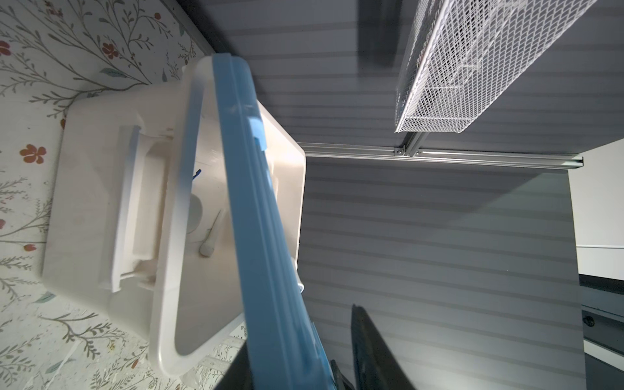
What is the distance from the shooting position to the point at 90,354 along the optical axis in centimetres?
25.5

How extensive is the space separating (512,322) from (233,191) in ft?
2.95

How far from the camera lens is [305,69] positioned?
46.3 cm

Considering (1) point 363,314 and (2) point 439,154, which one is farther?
(2) point 439,154

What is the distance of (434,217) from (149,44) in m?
0.81

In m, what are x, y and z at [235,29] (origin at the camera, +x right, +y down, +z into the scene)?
(-0.138, -0.278, 0.392)

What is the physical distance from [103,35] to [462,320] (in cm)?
96.1

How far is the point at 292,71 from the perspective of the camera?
0.48m

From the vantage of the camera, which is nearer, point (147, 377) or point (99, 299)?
point (99, 299)

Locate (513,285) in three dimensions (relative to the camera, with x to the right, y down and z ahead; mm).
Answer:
(599, 253, 653)

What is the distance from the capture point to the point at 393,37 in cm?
36.6

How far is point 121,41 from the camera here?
261 millimetres

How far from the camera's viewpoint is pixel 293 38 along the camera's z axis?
39.5 centimetres

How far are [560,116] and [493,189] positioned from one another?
0.870 feet

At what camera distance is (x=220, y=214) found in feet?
1.55

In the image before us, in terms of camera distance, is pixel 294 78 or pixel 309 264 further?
pixel 309 264

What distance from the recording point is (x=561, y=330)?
61.1 centimetres
